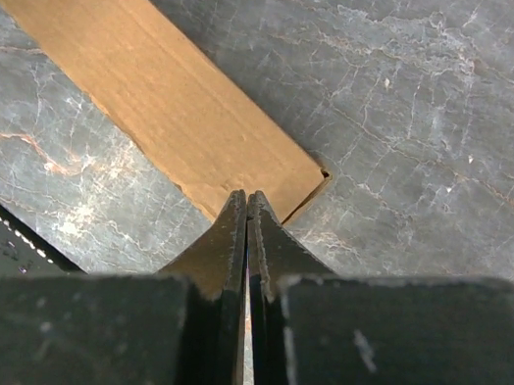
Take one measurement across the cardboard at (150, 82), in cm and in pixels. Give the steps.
True span ≈ 4.8 cm
Opposite edges: (113, 120), (190, 42)
Span in the image = √((190 - 113)² + (120 - 42)²) = 110 px
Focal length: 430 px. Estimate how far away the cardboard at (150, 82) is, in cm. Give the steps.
Distance = focal length · true span / span in the image = 430 · 4.8 / 110 = 18.8 cm
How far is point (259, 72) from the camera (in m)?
0.282
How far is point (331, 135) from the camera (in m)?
0.279
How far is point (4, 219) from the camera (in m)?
0.294
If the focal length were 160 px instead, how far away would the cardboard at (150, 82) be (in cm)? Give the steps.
Distance = focal length · true span / span in the image = 160 · 4.8 / 110 = 7.0 cm
